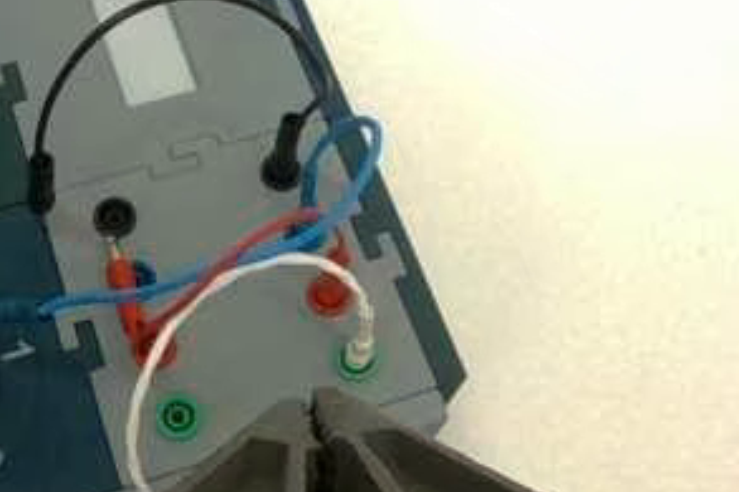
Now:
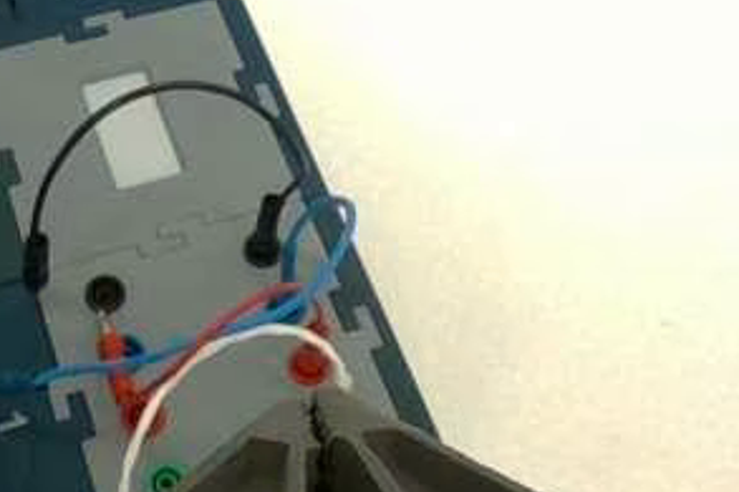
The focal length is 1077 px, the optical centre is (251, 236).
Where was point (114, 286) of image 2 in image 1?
[124, 209]
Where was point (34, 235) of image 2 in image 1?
[38, 155]
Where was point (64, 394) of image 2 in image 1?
[71, 323]
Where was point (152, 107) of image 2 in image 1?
[164, 17]
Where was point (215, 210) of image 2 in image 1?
[232, 129]
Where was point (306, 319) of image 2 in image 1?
[326, 247]
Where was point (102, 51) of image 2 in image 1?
out of view
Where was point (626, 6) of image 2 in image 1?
out of view
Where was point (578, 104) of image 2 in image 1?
[616, 20]
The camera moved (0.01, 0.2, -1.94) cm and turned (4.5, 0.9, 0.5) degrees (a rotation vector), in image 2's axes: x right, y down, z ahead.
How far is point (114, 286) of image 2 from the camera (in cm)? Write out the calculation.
Match in image 1: (124, 209)
Lens distortion: small
Without the rotation = (124, 209) rotated by (-4.5, -0.9, -0.5) degrees = (107, 295)
Parallax in y = 295 - 286 = 9 px, too small to triangulate
Depth by eye ≈ 36.1 cm
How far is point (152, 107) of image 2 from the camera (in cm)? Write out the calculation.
Match in image 1: (164, 17)
Lens distortion: small
Without the rotation = (164, 17) rotated by (-4.5, -0.9, -0.5) degrees = (147, 104)
Parallax in x = 147 - 152 = -5 px, too small to triangulate
Depth by eye ≈ 40.1 cm
